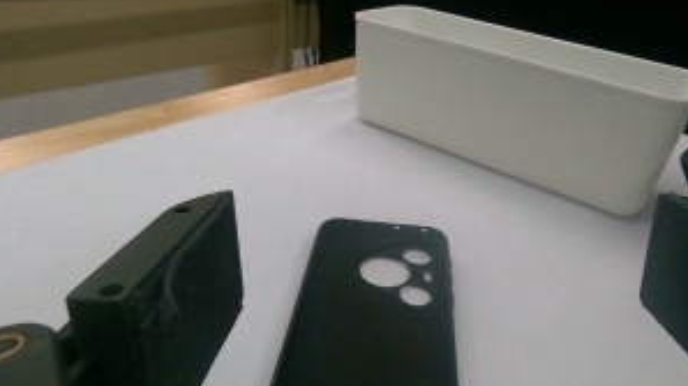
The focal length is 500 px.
The white bin located at (525,102) or the phone case located at (363,370): which one is farther away from the camera? Tell me briefly.
Answer:
It's the white bin.
What's the biggest dimension of the white bin located at (525,102) in cm? Tell me briefly.
Answer:
I make the white bin located at (525,102) about 25.8 centimetres.
Any idea how far the white bin located at (525,102) is from the phone case located at (363,370) in cm? Tell me briefly.
Answer:
Looks like 23.8 centimetres.
